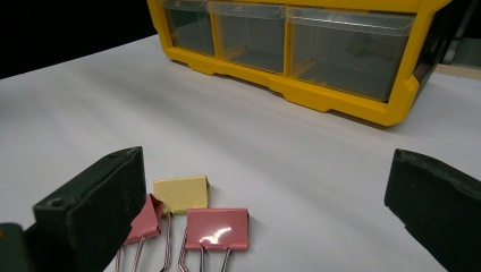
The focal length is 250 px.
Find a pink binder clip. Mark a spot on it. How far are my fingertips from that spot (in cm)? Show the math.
Where the fingertips would meet: pixel (259, 150), depth ≈ 11.2 cm
Pink binder clip: pixel (218, 226), depth ≈ 16.5 cm
Ahead = object depth - fingertip depth = 16.5 - 11.2 = 5.3 cm
Right of the fingertips ≈ -2.4 cm
Down from the fingertips ≈ 5.4 cm
Straight-line distance = √(ahead² + right² + down²) = √(5.3² + (-2.4)² + 5.4²) = 7.9 cm
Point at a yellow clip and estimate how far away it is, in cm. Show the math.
Location: (183, 193)
Opposite edges: (157, 198), (208, 193)
Apparent span = √((208 - 157)² + (198 - 193)²) = 51 px
Real span ≈ 3.9 cm
Depth = focal length × real span / apparent span = 250 × 3.9 / 51 = 19.1 cm
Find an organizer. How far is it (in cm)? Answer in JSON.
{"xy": [343, 53], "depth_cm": 24.6}
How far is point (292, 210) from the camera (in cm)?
18.2
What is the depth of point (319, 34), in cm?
25.1
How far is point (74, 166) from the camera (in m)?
0.244
